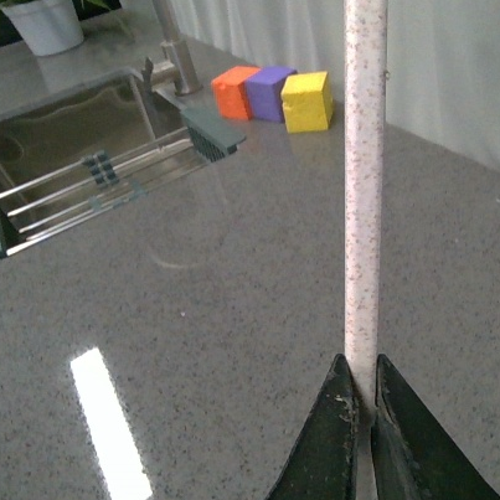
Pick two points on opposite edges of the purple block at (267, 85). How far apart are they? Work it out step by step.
True span ~ 8.3 cm
Opposite edges: (259, 118), (273, 65)
Apparent span = sqrt((273 - 259)**2 + (118 - 65)**2) = 55 px
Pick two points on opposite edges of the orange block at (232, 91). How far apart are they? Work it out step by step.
True span ~ 8.2 cm
Opposite edges: (228, 117), (237, 66)
Apparent span = sqrt((237 - 228)**2 + (117 - 66)**2) = 52 px
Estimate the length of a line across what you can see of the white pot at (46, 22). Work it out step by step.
True span ~ 15.5 cm
Opposite edges: (19, 33), (76, 18)
Apparent span = sqrt((76 - 19)**2 + (33 - 18)**2) = 59 px
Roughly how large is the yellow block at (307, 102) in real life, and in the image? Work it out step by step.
True span ~ 8.6 cm
Opposite edges: (303, 73), (312, 131)
Apparent span = sqrt((312 - 303)**2 + (131 - 73)**2) = 59 px
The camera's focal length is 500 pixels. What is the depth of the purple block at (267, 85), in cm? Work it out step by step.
Depth = focal length * true span / apparent span = 500 * 8.3 / 55 = 75.5 cm
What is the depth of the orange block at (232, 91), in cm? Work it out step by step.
Depth = focal length * true span / apparent span = 500 * 8.2 / 52 = 78.8 cm
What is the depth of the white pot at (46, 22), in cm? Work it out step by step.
Depth = focal length * true span / apparent span = 500 * 15.5 / 59 = 131.4 cm
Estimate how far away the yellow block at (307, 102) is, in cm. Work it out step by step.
Depth = focal length * true span / apparent span = 500 * 8.6 / 59 = 72.9 cm
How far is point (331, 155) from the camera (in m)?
0.659
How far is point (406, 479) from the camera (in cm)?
6.7
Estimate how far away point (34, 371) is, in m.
0.451
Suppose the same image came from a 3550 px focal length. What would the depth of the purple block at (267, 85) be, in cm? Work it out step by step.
Depth = focal length * true span / apparent span = 3550 * 8.3 / 55 = 535.7 cm
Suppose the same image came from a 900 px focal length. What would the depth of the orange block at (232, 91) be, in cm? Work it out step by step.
Depth = focal length * true span / apparent span = 900 * 8.2 / 52 = 141.9 cm
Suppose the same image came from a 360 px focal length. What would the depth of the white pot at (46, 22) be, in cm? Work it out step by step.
Depth = focal length * true span / apparent span = 360 * 15.5 / 59 = 94.6 cm
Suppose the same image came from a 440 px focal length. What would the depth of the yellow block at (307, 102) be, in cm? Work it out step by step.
Depth = focal length * true span / apparent span = 440 * 8.6 / 59 = 64.1 cm
